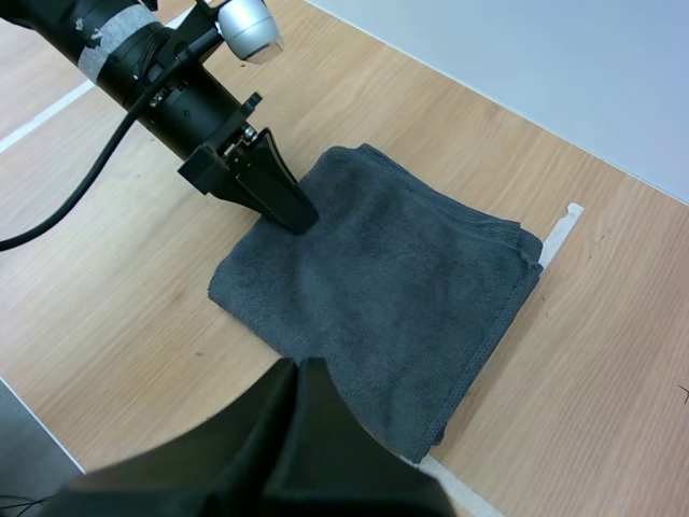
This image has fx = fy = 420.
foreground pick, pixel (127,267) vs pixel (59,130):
Pixel (127,267).
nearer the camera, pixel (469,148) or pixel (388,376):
Pixel (388,376).
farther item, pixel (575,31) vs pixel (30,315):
Pixel (575,31).
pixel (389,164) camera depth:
357 millimeters.
